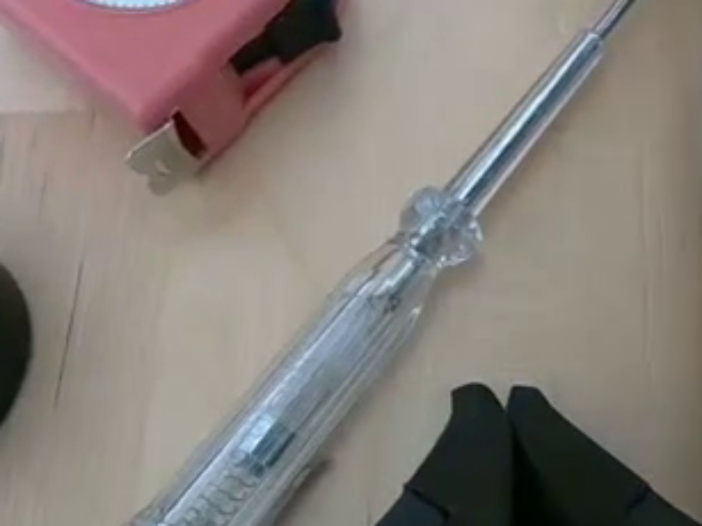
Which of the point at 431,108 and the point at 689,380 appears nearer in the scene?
the point at 689,380

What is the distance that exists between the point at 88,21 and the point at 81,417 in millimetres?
61

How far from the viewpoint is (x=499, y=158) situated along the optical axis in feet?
0.39

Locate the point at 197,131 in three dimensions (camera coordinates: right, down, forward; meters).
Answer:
(-0.024, -0.021, 0.124)

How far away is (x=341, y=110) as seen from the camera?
132 mm

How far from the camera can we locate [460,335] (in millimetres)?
113

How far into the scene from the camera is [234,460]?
0.11 meters

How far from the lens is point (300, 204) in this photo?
0.13 m

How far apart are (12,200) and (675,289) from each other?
112 mm

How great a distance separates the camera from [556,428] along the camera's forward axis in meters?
0.09

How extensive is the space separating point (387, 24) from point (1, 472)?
0.322ft

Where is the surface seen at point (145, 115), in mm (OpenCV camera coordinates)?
(-30, -22, 117)

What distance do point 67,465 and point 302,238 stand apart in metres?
0.05

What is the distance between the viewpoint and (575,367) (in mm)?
108

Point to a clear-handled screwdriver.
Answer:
(394, 309)

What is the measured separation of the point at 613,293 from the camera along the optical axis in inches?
4.38
